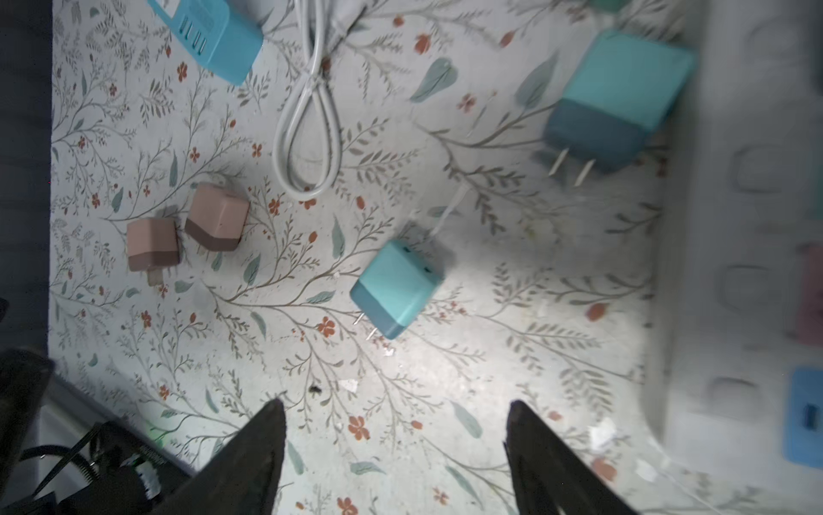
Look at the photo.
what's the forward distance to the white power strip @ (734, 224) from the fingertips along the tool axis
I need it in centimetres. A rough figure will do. 4 cm
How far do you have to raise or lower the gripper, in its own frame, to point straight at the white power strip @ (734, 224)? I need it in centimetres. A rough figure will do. up by 5 cm
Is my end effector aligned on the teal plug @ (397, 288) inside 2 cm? yep
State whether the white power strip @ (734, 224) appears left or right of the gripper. right
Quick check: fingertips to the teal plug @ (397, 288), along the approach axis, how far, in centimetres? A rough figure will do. 8 cm
